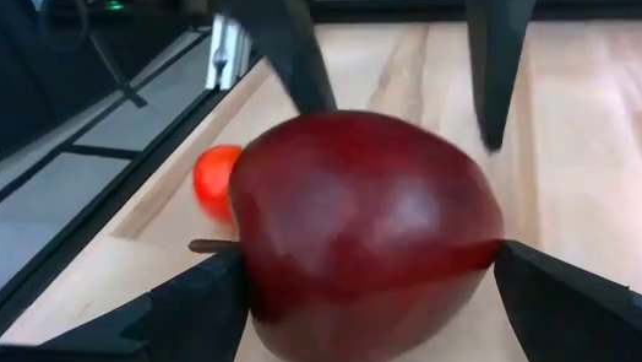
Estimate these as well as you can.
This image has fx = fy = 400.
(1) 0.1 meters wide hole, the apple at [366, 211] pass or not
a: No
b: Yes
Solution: b
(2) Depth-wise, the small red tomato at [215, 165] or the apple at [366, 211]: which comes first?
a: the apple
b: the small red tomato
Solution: a
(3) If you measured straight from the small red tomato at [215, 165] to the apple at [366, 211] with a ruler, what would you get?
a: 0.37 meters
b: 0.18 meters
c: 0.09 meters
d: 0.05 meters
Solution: c
